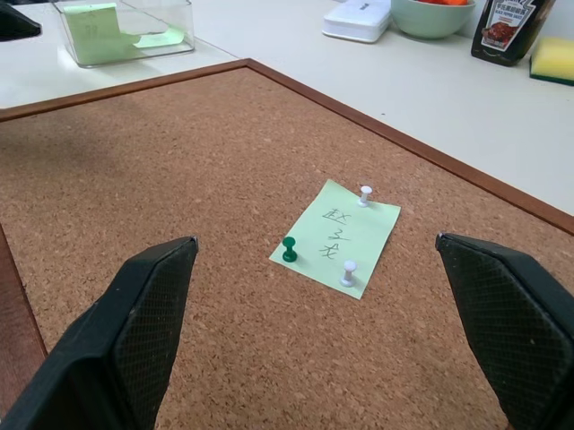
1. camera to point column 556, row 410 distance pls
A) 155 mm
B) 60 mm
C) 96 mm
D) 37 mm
B) 60 mm
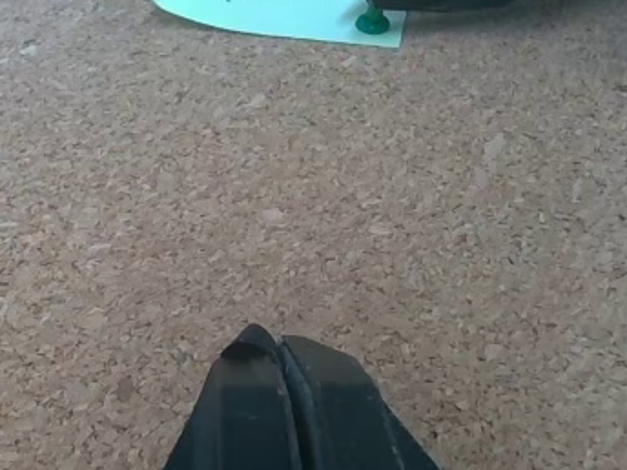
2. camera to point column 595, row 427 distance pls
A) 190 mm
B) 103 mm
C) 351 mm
B) 103 mm
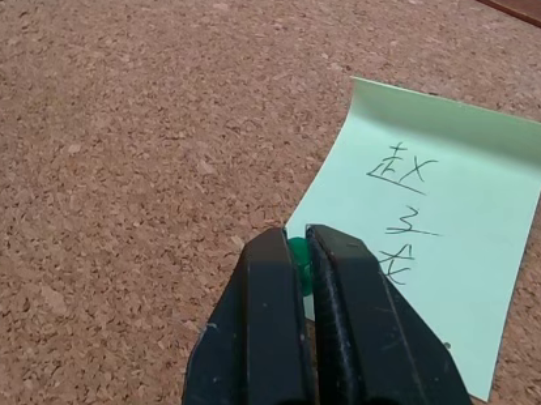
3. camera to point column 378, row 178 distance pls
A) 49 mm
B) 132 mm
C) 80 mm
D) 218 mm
B) 132 mm
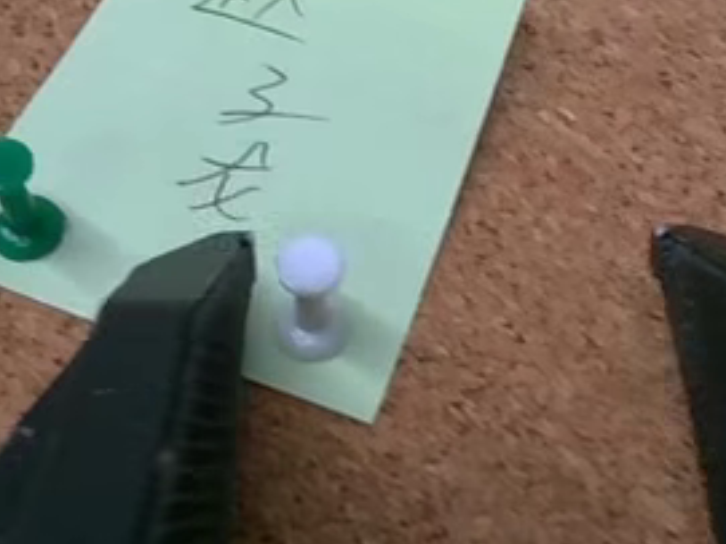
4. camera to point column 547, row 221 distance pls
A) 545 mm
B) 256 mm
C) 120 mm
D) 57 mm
C) 120 mm
